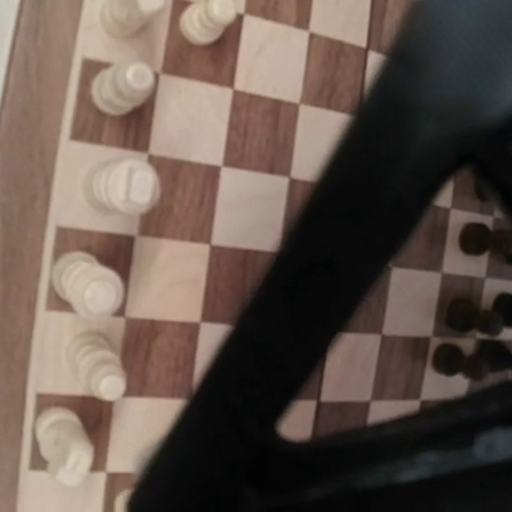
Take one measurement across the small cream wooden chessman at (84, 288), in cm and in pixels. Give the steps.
Actual span ≈ 1.5 cm
Edges: (72, 307), (101, 264)
Apparent span = √((101 - 72)² + (307 - 264)²) = 52 px
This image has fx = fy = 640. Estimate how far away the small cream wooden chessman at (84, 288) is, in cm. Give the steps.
Depth = focal length × actual span / apparent span = 640 × 1.5 / 52 = 18.5 cm
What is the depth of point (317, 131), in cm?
26.3
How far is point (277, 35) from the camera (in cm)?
25.5
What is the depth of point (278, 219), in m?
0.258
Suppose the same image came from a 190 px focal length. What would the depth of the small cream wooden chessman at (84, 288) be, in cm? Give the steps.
Depth = focal length × actual span / apparent span = 190 × 1.5 / 52 = 5.5 cm
